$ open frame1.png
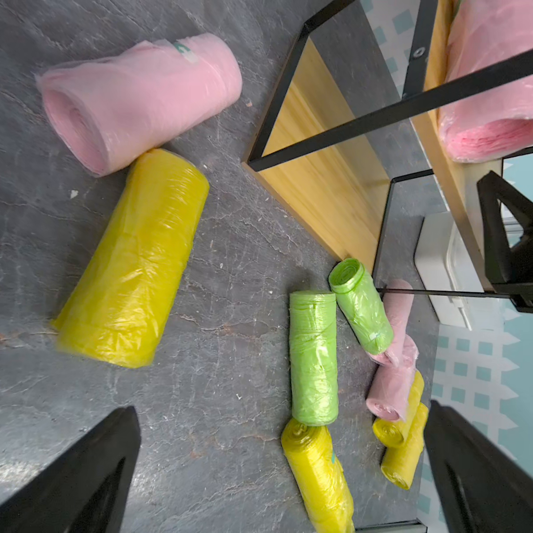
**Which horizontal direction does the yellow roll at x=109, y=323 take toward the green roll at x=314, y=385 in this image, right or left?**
right

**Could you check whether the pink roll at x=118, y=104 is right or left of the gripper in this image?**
left

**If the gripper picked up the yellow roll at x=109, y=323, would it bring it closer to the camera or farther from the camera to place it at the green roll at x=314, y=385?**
farther

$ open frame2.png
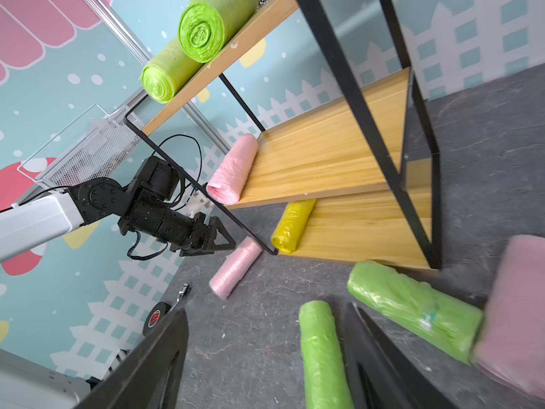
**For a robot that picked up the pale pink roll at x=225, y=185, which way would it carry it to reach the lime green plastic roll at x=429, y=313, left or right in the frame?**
right

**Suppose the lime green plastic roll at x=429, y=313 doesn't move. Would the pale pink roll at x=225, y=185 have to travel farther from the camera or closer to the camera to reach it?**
closer

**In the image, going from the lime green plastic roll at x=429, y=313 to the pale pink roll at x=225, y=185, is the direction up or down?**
up

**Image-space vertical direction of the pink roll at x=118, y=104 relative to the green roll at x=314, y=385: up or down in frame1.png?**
up

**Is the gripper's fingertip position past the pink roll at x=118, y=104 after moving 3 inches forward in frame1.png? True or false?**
false

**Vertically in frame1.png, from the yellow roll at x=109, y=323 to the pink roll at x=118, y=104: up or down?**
up

